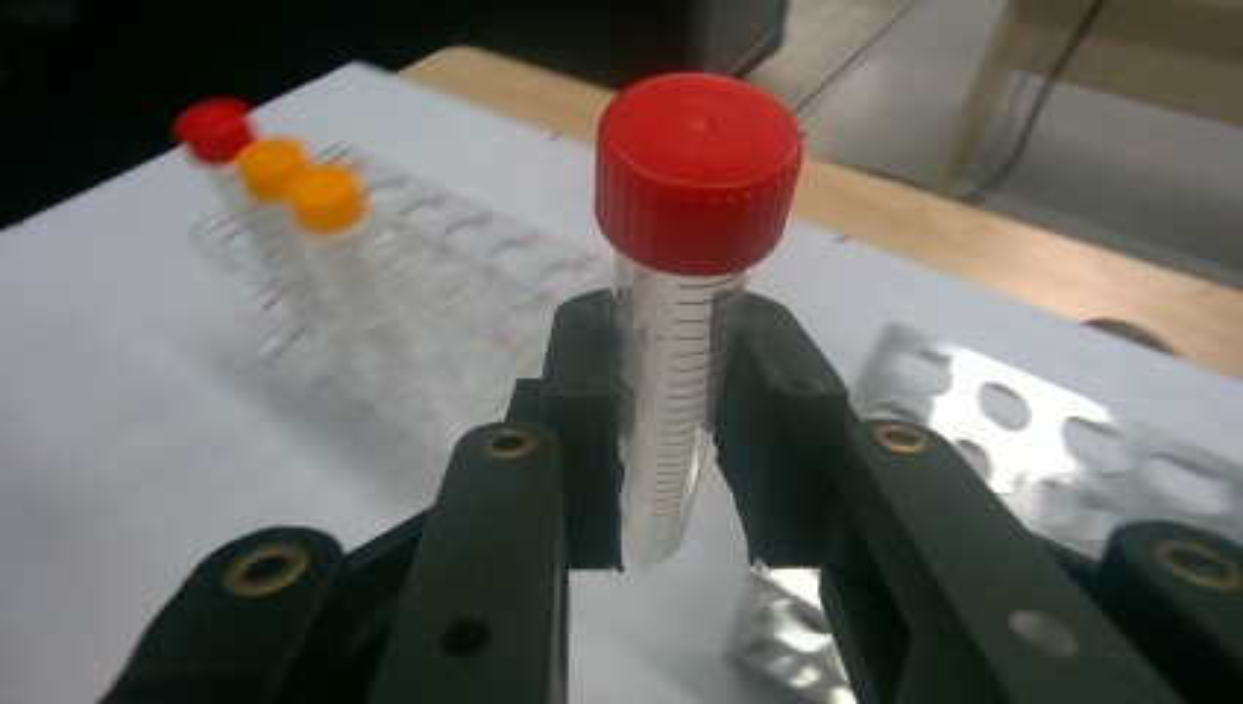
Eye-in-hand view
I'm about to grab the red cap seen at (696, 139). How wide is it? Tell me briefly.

roughly 1.8 centimetres

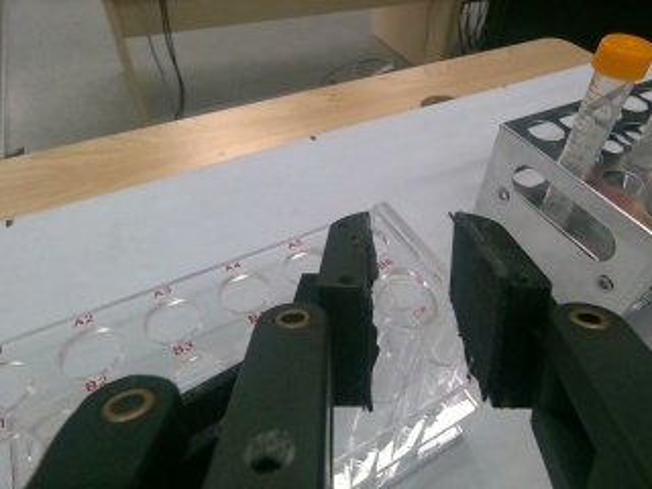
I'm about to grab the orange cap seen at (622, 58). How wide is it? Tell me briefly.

roughly 2.0 centimetres

